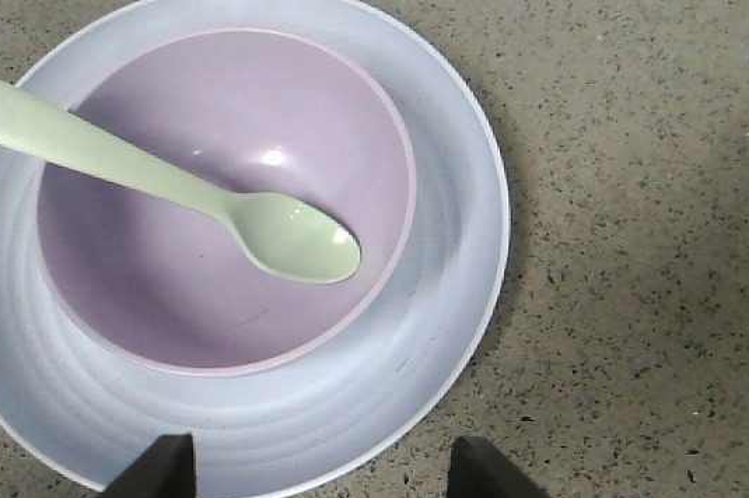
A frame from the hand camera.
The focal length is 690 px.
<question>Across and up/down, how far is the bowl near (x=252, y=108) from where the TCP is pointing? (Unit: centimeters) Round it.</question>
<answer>Left: 3 centimeters, up: 5 centimeters.</answer>
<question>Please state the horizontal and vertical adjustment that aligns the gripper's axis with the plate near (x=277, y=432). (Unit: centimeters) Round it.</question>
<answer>Left: 2 centimeters, down: 6 centimeters.</answer>
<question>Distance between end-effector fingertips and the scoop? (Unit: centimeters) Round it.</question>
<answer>~16 centimeters.</answer>
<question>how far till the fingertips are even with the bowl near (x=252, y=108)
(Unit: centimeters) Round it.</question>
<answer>~20 centimeters.</answer>
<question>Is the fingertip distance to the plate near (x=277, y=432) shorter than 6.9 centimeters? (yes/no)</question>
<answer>No.</answer>
